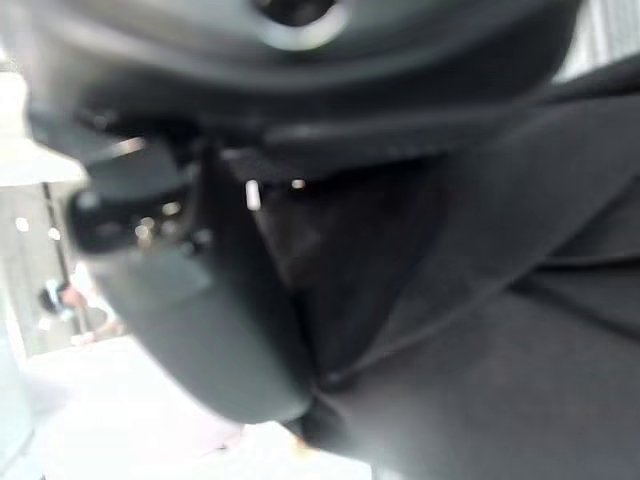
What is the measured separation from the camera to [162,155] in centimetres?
5.2

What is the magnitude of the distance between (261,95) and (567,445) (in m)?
0.097

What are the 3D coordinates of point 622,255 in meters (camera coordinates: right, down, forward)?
(0.063, 0.001, 0.063)

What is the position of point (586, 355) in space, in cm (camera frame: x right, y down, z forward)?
(6.0, 2.4, 6.7)

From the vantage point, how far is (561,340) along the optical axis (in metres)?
0.070

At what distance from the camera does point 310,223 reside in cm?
10.4

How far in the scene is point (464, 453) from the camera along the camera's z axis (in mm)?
78

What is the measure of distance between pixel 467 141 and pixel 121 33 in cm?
7.1

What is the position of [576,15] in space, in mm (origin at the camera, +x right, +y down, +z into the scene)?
(45, -41, 52)

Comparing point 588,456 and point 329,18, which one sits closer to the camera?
point 329,18

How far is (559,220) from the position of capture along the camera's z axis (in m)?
0.070

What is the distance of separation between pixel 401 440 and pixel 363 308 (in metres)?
0.040

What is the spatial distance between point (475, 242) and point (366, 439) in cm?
6.8

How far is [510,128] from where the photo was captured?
82mm

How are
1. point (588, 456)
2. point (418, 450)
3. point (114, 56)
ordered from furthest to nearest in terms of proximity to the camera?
point (418, 450), point (588, 456), point (114, 56)

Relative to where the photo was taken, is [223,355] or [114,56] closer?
[114,56]

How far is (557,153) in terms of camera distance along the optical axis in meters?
0.075

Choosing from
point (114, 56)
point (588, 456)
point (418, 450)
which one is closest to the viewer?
point (114, 56)

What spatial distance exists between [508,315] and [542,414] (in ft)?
0.075

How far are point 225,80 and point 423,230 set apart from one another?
6.2 cm

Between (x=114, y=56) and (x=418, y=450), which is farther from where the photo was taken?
(x=418, y=450)

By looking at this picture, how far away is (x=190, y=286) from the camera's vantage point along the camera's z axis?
60 mm

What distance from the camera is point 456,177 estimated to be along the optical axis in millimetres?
86
